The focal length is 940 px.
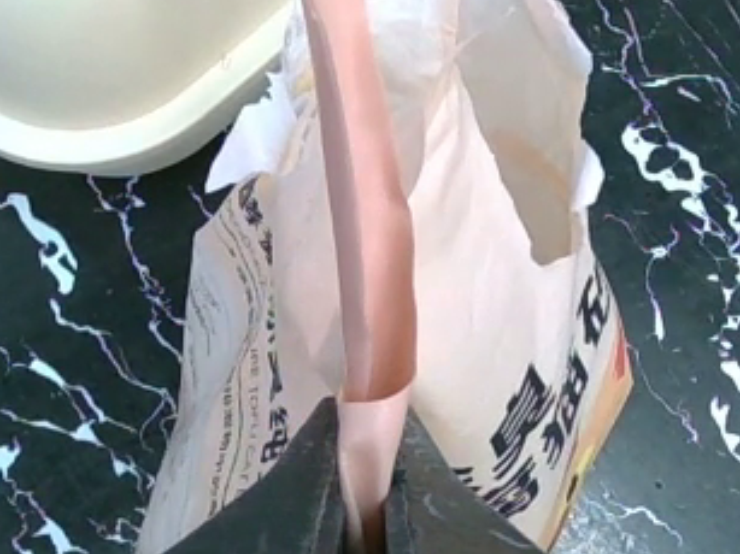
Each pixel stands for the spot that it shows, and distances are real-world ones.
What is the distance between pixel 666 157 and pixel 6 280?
11.57 inches

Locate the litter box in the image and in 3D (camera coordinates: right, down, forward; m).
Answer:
(87,27), at (-0.086, -0.076, 0.289)

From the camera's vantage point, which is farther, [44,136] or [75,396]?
[75,396]

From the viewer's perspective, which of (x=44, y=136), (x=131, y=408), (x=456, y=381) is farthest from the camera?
(x=131, y=408)

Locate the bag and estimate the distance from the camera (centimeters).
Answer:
(495, 266), 16.7 centimeters

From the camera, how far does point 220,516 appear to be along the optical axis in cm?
9.4

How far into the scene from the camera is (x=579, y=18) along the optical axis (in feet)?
1.44

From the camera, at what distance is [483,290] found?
6.55 inches

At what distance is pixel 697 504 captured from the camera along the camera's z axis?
0.38 meters

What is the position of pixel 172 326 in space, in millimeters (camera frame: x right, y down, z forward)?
(-83, 21, 396)

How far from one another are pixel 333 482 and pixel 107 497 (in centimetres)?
29.8

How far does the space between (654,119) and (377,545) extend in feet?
1.20

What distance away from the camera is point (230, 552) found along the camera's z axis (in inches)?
3.30

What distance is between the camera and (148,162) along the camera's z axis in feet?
1.14

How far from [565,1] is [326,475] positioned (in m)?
0.38

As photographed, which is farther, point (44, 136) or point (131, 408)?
point (131, 408)

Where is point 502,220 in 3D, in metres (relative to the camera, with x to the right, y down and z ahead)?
(0.023, -0.010, 0.165)

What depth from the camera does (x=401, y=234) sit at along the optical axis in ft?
0.35

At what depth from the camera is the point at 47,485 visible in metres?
0.38
